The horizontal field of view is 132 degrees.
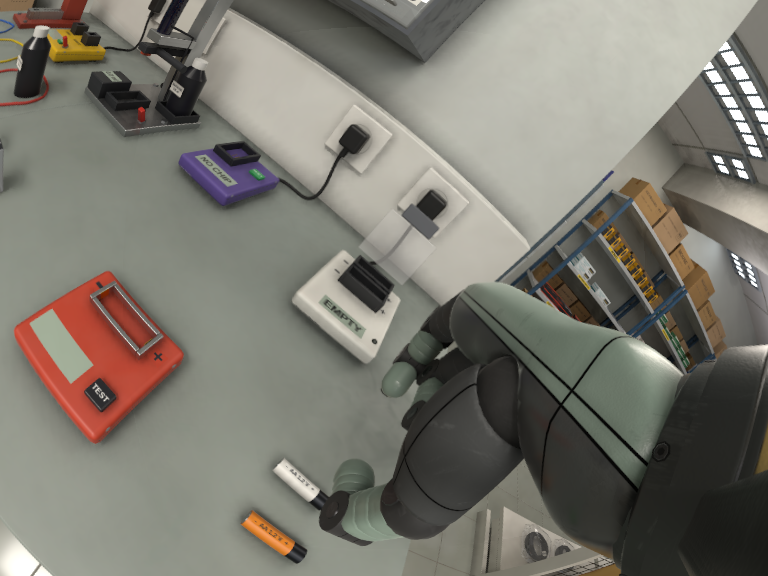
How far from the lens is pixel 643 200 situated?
231.1cm

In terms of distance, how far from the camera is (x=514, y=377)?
3.29 inches

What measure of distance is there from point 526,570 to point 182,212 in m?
1.571

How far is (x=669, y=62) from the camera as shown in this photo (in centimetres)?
33.8

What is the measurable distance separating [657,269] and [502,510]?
3249 mm

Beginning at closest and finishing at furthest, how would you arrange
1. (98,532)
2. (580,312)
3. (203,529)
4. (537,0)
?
(98,532), (203,529), (537,0), (580,312)

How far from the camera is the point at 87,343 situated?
159mm

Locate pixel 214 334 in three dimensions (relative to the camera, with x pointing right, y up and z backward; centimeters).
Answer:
(-14.9, -4.1, -26.5)

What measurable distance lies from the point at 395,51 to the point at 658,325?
12.200 feet

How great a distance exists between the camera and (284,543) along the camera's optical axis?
0.559 feet

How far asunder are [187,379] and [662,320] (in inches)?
159.48

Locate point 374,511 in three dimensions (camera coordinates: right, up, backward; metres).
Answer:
(-0.004, -0.084, -0.105)

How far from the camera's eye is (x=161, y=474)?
0.527 feet

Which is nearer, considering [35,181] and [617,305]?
[35,181]

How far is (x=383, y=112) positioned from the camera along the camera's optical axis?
478mm

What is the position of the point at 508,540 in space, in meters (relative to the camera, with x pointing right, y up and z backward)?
(0.590, -1.197, -1.183)

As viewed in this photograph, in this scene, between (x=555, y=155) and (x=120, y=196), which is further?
(x=555, y=155)

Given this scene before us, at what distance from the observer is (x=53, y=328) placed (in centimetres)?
14.3

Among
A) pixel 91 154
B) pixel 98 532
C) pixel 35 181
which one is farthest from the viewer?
pixel 91 154

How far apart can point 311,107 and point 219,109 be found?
20.6cm

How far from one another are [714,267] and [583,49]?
4.306 meters

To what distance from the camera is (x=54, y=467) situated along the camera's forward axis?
4.28 inches

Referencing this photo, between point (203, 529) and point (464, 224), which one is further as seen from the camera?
point (464, 224)
